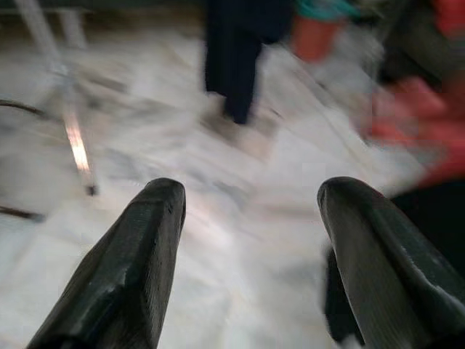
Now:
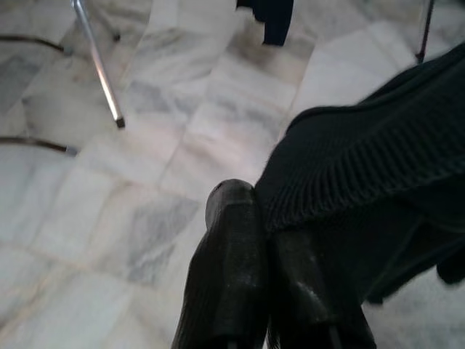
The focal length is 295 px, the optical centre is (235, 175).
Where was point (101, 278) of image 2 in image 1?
out of view
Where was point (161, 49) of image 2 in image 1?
[138, 119]
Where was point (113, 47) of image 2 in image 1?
[90, 113]
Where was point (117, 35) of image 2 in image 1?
[94, 102]
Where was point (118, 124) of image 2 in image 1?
[91, 191]
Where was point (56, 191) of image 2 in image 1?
[14, 260]
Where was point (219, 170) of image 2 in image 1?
[187, 241]
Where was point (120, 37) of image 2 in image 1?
[98, 104]
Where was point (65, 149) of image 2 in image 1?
[27, 215]
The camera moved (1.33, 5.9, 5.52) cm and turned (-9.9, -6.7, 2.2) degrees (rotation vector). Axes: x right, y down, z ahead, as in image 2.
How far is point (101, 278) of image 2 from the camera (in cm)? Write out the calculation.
In image 1: out of view, so can't triangulate
Depth ≈ 70.7 cm
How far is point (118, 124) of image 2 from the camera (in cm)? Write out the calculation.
In image 1: (91, 191)
Lens distortion: small
With the camera's turn undone = (91, 191) rotated by (9.9, 6.7, -2.2) degrees = (131, 145)
Disparity in y = 145 - 124 = 21 px
Pixels from centre = 145 - 175 = -30 px
Depth = (focal length × move down - pixels from centre × move ahead) / disparity = (295 × 5.9 - (-30) × 5.52) / 21 = (1740.5 - (-165.6)) / 21 = 1906.1 / 21 = 90.8 cm
